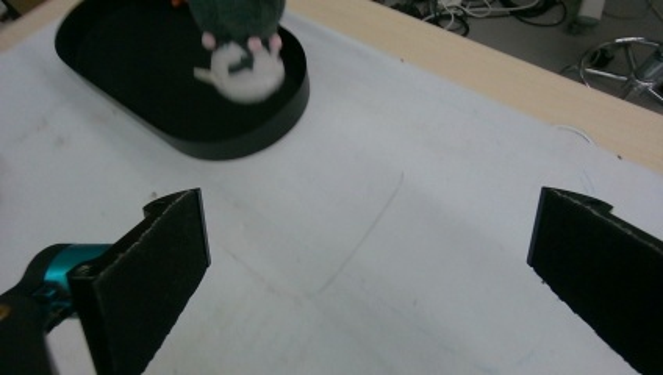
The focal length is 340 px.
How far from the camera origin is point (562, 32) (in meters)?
1.17

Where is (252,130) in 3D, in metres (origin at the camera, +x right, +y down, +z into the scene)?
(-0.062, -0.046, 0.271)

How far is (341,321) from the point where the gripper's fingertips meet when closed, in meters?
0.14

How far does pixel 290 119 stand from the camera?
0.29 meters

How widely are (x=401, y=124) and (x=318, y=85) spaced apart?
91 millimetres

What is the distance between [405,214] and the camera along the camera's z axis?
10.22 inches

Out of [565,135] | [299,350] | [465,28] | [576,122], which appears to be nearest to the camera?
[299,350]

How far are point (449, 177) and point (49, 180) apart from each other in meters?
0.35

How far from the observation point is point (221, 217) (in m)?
0.27

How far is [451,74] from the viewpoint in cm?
34.5

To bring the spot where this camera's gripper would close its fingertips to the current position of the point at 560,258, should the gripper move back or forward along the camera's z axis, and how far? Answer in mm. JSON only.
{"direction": "back", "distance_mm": 30}

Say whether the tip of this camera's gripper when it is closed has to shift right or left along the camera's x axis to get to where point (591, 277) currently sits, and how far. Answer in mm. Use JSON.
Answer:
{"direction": "right", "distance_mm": 49}

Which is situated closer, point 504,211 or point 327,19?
point 504,211

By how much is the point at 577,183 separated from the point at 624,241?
9.28 inches

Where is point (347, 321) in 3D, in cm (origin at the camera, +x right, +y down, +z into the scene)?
(1.2, 8.9, 22.8)

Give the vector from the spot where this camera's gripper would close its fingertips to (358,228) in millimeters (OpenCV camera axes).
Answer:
(13, 23, 146)

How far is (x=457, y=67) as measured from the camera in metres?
0.35

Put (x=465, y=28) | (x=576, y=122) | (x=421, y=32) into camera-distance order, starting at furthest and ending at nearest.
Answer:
(x=465, y=28) > (x=421, y=32) > (x=576, y=122)

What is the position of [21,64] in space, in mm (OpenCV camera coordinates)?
(-349, -140, 381)

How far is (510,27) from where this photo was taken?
1201 millimetres

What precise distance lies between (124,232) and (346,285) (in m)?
0.18

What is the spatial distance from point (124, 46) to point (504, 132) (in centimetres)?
40.7

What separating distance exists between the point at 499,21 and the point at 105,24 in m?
1.27

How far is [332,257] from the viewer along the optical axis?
0.818 ft

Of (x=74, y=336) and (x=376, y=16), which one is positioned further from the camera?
(x=376, y=16)

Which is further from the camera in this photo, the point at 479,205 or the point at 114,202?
the point at 114,202

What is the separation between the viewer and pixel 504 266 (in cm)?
23.6
